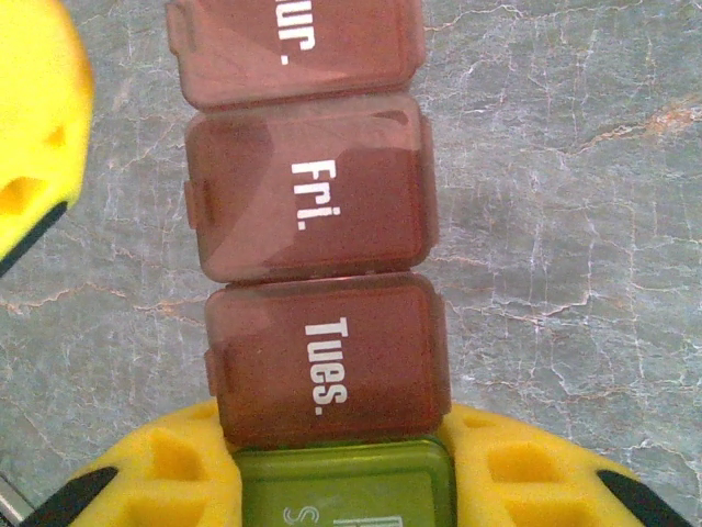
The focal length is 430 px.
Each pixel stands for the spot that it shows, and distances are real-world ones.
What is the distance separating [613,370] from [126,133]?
0.304 m

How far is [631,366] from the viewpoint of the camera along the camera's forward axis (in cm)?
16.6

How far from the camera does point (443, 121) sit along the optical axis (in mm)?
197

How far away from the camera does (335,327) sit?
7.0 centimetres

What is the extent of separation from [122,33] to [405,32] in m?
0.296

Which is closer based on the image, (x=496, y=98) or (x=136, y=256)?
(x=496, y=98)

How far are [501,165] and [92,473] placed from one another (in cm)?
17.7

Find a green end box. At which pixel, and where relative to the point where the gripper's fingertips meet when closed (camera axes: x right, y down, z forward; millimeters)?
(342, 484), offset (-2, -4, -34)

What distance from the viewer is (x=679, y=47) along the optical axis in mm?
162

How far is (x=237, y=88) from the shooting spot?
0.068m

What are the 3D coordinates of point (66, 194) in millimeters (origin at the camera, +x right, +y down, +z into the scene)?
(-60, -13, 88)

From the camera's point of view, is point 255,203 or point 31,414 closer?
point 255,203

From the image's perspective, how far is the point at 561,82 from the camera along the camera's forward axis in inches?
7.00

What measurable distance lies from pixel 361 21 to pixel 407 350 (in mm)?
52

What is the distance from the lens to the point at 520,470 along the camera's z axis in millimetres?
66

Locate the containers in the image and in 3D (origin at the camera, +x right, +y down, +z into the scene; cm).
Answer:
(306,187), at (-0.8, -1.2, 6.8)

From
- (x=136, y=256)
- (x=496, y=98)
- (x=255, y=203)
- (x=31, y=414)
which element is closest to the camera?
(x=255, y=203)

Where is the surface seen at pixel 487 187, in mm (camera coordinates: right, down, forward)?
(58, -32, 189)

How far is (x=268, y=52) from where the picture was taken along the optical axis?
6.7 centimetres
